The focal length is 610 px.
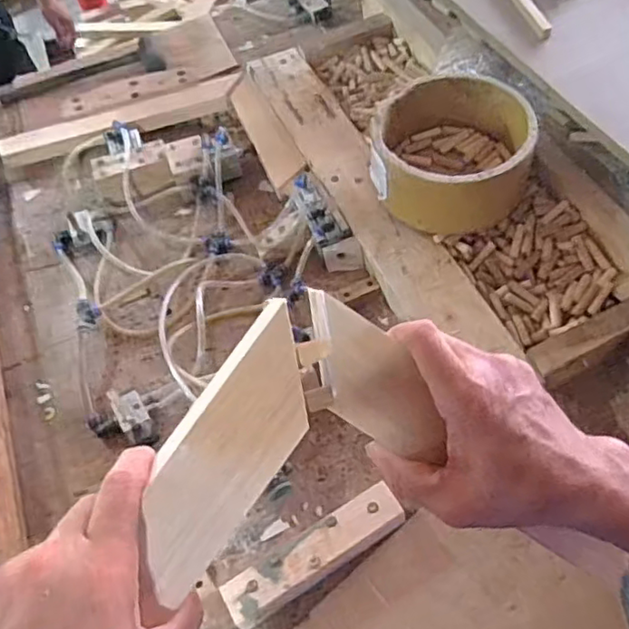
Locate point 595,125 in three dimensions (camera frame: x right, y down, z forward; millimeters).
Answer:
(362, -243, 756)

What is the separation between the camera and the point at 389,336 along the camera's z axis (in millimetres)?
352

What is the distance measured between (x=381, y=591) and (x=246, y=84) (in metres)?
0.861

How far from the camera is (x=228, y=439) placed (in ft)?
1.069

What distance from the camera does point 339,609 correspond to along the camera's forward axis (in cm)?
66.4

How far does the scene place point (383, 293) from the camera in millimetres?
866

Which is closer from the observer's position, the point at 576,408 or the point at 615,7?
the point at 576,408

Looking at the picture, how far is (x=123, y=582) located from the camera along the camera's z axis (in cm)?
29.1

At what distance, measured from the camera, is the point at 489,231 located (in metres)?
0.842

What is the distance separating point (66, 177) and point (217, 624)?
0.763 metres

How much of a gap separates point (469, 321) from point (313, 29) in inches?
31.19

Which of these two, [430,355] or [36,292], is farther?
[36,292]

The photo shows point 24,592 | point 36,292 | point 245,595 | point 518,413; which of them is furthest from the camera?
point 36,292

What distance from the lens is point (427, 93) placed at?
0.860 meters

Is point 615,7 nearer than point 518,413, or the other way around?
point 518,413

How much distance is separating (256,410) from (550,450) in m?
0.163

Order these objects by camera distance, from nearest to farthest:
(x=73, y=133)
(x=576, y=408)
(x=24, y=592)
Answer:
(x=24, y=592)
(x=576, y=408)
(x=73, y=133)

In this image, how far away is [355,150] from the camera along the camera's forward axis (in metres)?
0.957

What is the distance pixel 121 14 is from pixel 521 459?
265.7 centimetres

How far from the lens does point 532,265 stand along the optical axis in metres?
0.817

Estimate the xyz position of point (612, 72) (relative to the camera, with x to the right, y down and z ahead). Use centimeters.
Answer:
(41.2, -33.4, 81.1)

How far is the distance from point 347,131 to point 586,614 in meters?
0.749

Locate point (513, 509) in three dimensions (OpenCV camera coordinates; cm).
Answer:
(11.1, 10.9, 33.0)
